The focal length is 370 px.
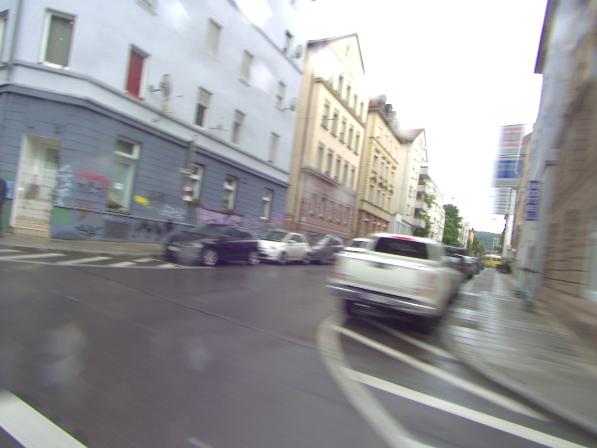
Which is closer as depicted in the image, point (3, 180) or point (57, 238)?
point (3, 180)

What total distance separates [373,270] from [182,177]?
12019 millimetres

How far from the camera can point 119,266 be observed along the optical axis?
9690 mm

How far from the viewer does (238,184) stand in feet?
65.6

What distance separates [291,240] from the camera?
18.1 meters

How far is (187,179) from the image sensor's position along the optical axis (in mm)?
14364

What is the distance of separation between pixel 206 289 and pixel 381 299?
3.97m

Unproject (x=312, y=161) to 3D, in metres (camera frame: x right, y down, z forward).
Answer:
(1.05, -4.49, 27.68)

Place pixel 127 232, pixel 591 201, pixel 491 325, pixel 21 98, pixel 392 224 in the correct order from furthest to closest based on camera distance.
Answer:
1. pixel 392 224
2. pixel 127 232
3. pixel 21 98
4. pixel 591 201
5. pixel 491 325

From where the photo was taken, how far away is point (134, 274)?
8.68 m

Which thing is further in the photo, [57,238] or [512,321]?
[57,238]

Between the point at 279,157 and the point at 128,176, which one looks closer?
the point at 128,176

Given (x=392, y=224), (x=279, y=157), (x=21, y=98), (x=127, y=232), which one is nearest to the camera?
(x=21, y=98)

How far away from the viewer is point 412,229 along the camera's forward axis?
62809 mm

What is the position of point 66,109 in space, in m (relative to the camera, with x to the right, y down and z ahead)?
(-7.74, -3.67, 11.96)

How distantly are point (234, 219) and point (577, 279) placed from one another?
585 inches

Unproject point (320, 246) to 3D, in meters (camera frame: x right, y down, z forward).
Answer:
(1.17, 1.17, 19.83)

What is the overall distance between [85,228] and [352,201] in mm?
26549

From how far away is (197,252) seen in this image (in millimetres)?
11712

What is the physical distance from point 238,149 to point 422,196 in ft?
170

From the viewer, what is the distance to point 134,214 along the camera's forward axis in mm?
14259

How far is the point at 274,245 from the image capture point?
1621cm

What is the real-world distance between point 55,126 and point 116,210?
341 cm
